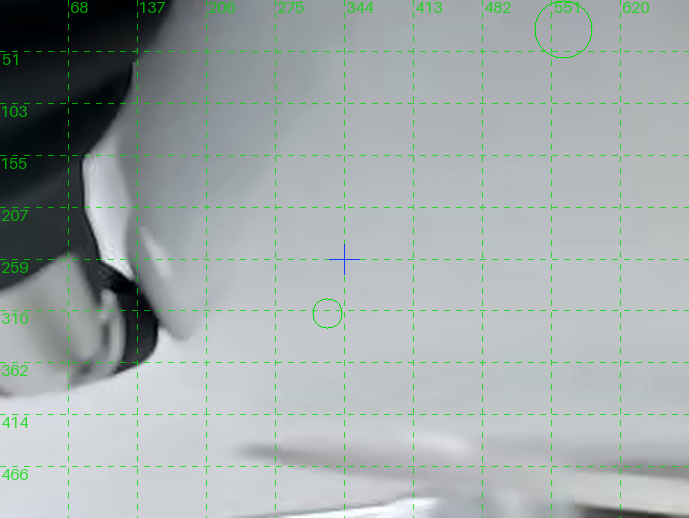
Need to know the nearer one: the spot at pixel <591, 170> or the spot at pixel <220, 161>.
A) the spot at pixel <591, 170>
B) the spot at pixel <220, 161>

A

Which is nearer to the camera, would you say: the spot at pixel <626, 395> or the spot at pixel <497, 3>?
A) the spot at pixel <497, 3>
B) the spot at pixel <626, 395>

A

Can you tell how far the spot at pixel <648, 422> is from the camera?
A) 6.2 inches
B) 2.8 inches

A

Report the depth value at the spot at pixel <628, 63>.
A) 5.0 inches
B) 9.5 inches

A

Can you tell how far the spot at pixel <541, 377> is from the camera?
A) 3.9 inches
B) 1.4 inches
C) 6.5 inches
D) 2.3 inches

C

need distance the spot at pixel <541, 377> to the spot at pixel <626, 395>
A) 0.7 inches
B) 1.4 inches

A

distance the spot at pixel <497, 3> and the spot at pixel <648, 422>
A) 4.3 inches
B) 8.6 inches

A

